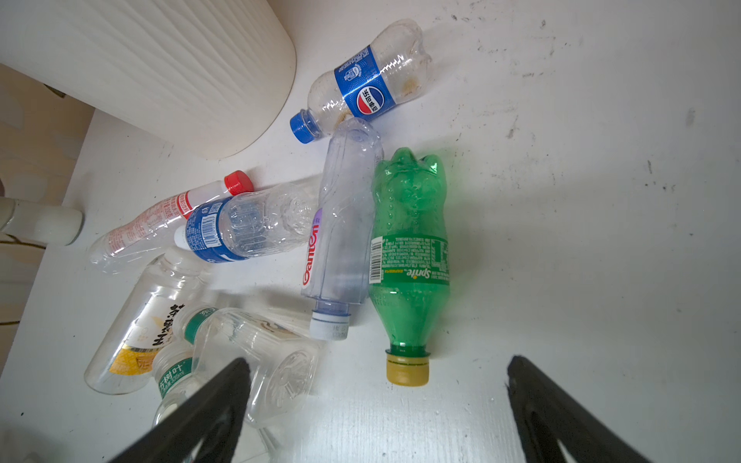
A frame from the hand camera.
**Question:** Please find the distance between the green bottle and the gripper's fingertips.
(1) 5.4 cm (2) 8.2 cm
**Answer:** 2

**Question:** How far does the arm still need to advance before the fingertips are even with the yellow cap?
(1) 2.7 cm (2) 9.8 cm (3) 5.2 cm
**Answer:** 3

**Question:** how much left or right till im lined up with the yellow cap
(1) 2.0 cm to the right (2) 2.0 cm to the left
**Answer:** 1

